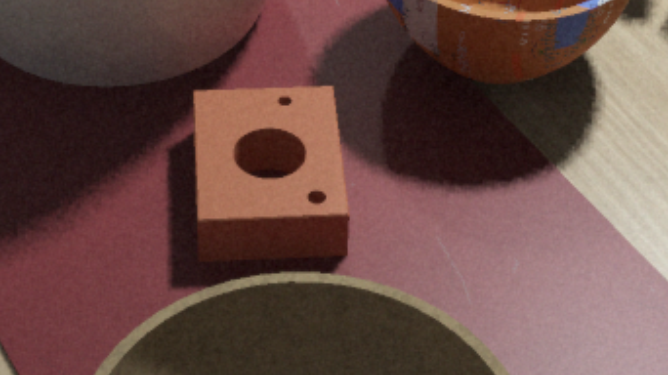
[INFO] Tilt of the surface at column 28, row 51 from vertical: 19°
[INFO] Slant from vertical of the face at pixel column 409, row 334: 18°
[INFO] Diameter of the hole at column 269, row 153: 25 millimeters
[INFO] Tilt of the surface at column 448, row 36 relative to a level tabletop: 75°
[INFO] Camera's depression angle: 45°
